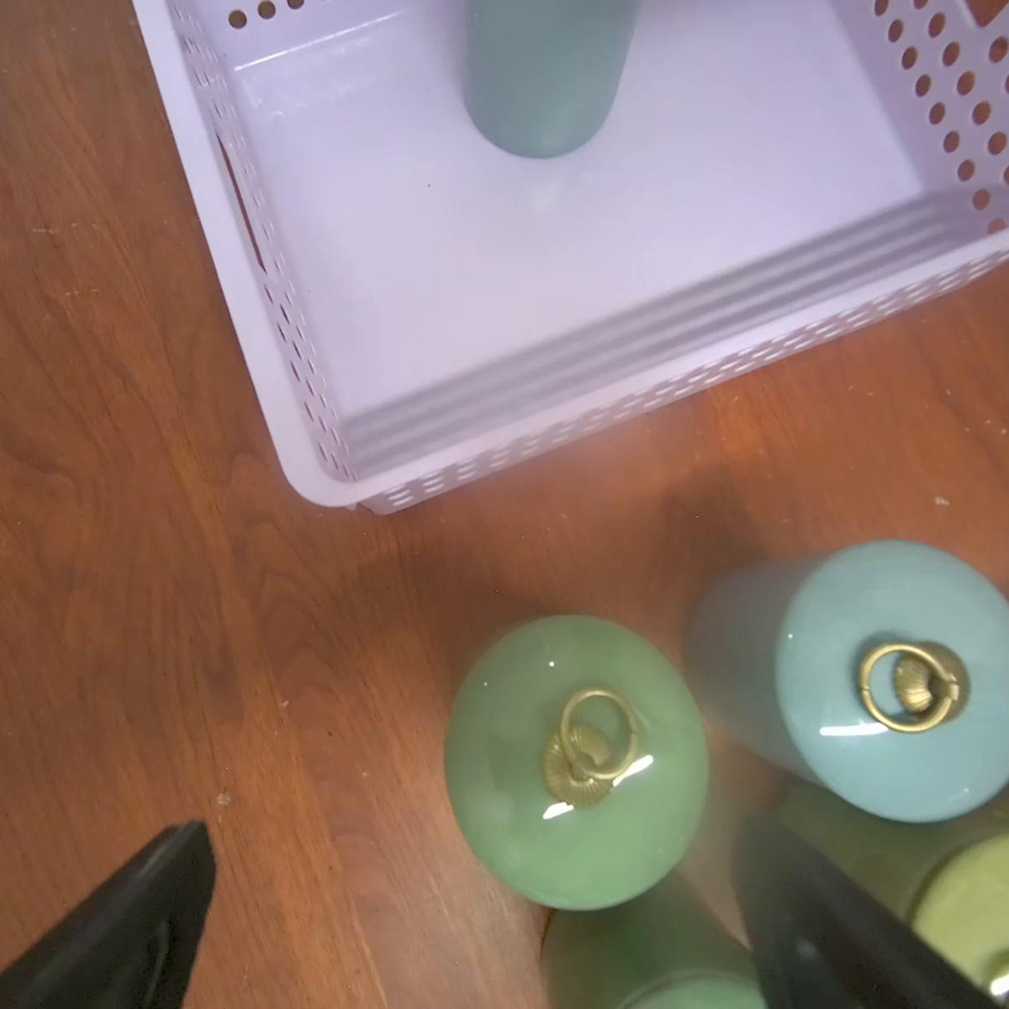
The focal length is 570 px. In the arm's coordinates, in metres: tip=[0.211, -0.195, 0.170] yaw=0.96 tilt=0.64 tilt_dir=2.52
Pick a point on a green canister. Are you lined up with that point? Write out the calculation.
Green canister: at (576, 747)
Where the gripper would land if it went straight down: (476, 744)
Offset right in the image ≈ 0.028 m
Offset up in the image ≈ 0.000 m
Image right, in the arm's axes = (cos(yaw), sin(yaw)) = (cos(0.96), sin(0.96)) = (0.574, 0.819)
Image up, in the arm's axes = (-sin(yaw), cos(yaw)) = (-0.819, 0.574)
Move = offset right * image right + offset up * image up = 0.028 * (0.574, 0.819) + 0.000 * (-0.819, 0.574) = (0.016, 0.023) m
Target = tip + move = (0.211, -0.195) + (0.016, 0.023) = (0.227, -0.172) m
Length of the move = sqrt(0.016^2 + 0.023^2) = 0.028 m
Lined up (within 0.02 m)? 0.028 >= 0.02, so no
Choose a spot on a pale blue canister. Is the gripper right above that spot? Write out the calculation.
Pale blue canister: at (548, 50)
Where the gripper would land if it went straight down: (476, 744)
Offset right in the image ≈ 0.031 m
Offset up in the image ≈ 0.247 m
Image right, in the arm's axes = (cos(yaw), sin(yaw)) = (cos(0.96), sin(0.96)) = (0.574, 0.819)
Image up, in the arm's axes = (-sin(yaw), cos(yaw)) = (-0.819, 0.574)
Move = offset right * image right + offset up * image up = 0.031 * (0.574, 0.819) + 0.247 * (-0.819, 0.574) = (-0.184, 0.167) m
Target = tip + move = (0.211, -0.195) + (-0.184, 0.167) = (0.027, -0.028) m
Length of the move = sqrt((-0.184)^2 + 0.167^2) = 0.248 m
Lined up (within 0.02 m)? 0.248 >= 0.02, so no
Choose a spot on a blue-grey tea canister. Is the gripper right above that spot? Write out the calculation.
Blue-grey tea canister: at (862, 653)
Where the gripper would land if it went straight down: (476, 744)
Offset right in the image ≈ 0.114 m
Offset up in the image ≈ 0.024 m
Image right, in the arm's axes = (cos(yaw), sin(yaw)) = (cos(0.96), sin(0.96)) = (0.574, 0.819)
Image up, in the arm's axes = (-sin(yaw), cos(yaw)) = (-0.819, 0.574)
Move = offset right * image right + offset up * image up = 0.114 * (0.574, 0.819) + 0.024 * (-0.819, 0.574) = (0.046, 0.107) m
Target = tip + move = (0.211, -0.195) + (0.046, 0.107) = (0.257, -0.088) m
Length of the move = sqrt(0.046^2 + 0.107^2) = 0.116 m
Lined up (within 0.02 m)? 0.116 >= 0.02, so no
